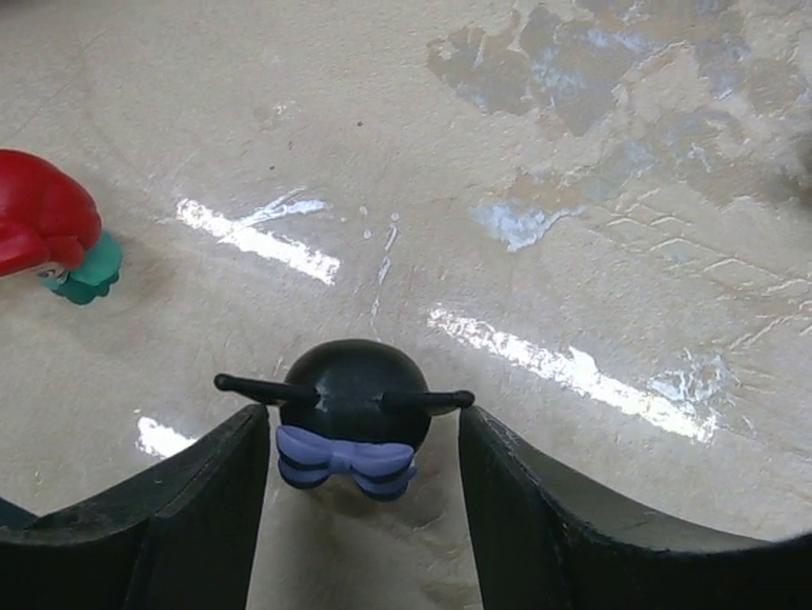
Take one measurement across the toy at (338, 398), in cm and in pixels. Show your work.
True span ≈ 3.8 cm
Edges: (288, 484), (373, 341)
Span in pixels = √((373 - 288)² + (484 - 341)²) = 166 px
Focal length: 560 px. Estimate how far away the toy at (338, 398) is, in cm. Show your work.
Distance from the camera = focal length · true span / span in pixels = 560 · 3.8 / 166 = 12.8 cm
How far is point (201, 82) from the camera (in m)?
0.185
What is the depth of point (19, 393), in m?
0.176
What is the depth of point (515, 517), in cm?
9.3
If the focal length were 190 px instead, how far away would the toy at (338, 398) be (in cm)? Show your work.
Distance from the camera = focal length · true span / span in pixels = 190 · 3.8 / 166 = 4.3 cm
